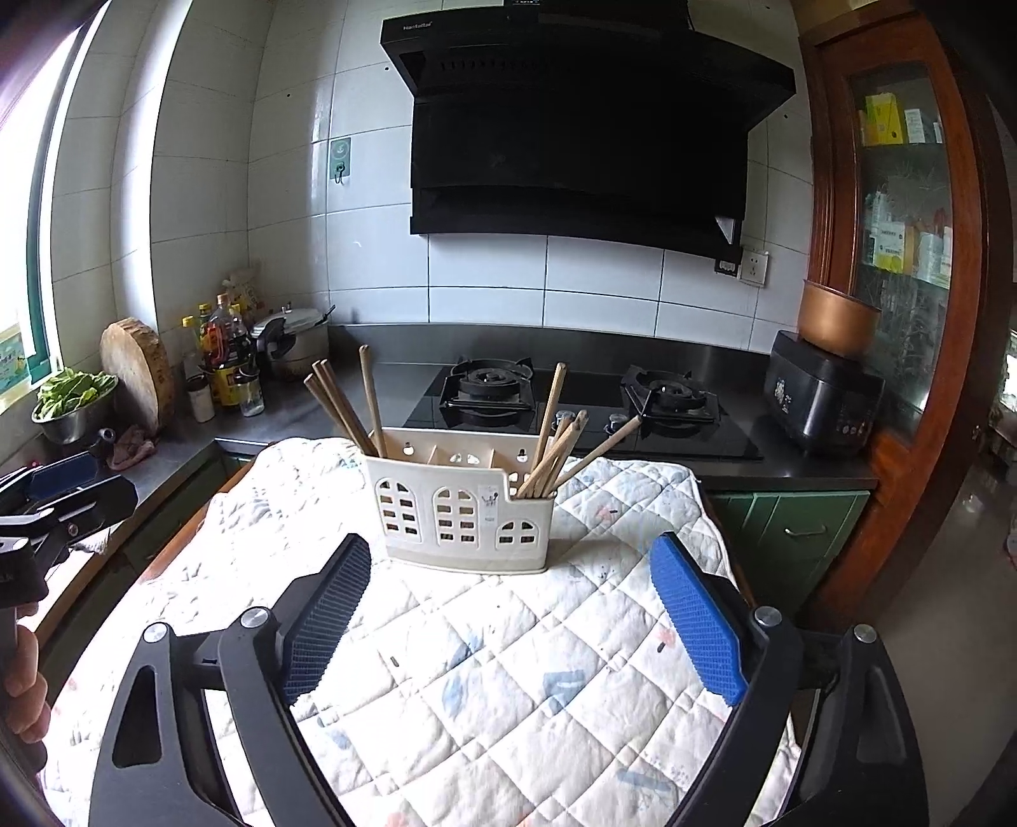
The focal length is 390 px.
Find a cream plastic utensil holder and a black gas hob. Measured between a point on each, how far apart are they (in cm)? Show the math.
Cream plastic utensil holder: pixel (450, 512), depth ≈ 38.1 cm
Black gas hob: pixel (482, 394), depth ≈ 85.2 cm
Difference across the image ≈ 16.3 cm
Depth difference = 85.2 - 38.1 = 47.1 cm
Total distance = √(difference across the image² + depth difference²) = √(16.3² + 47.1²) = 49.8 cm
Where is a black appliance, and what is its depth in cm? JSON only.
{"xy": [820, 397], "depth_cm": 64.8}
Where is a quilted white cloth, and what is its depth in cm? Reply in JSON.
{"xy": [552, 696], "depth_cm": 28.8}
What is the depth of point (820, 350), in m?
0.664
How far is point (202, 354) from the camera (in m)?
0.795
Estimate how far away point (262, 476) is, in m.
0.561
